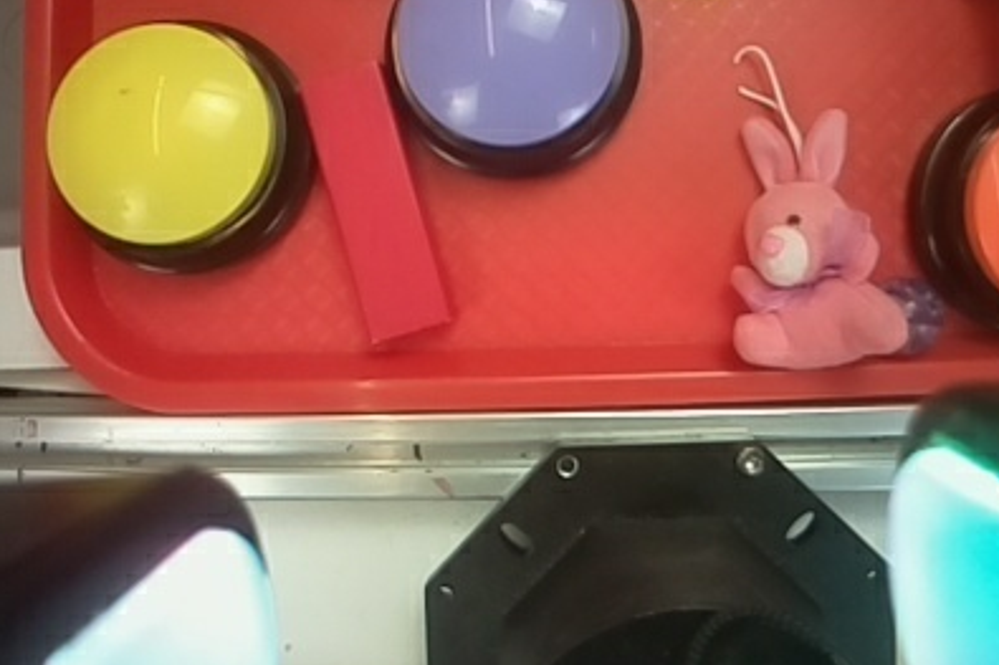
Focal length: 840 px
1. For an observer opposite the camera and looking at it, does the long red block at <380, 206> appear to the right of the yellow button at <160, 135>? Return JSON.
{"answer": "no"}
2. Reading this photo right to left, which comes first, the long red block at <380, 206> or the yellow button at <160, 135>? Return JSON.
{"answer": "the long red block"}
